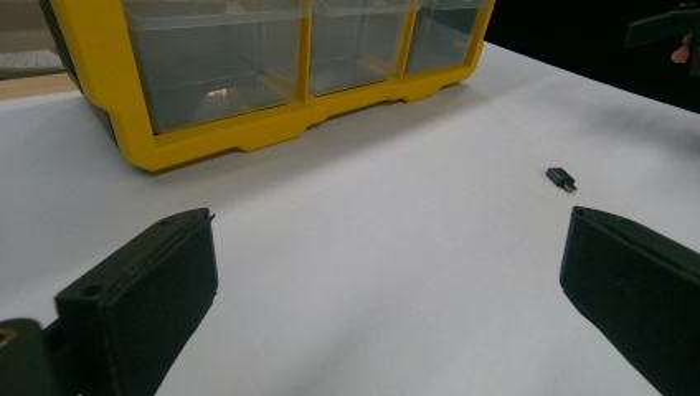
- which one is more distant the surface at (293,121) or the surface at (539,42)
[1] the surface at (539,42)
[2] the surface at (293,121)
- [1]
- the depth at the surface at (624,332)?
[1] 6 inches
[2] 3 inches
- [2]
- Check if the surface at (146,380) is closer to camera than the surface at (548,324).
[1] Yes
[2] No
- [1]
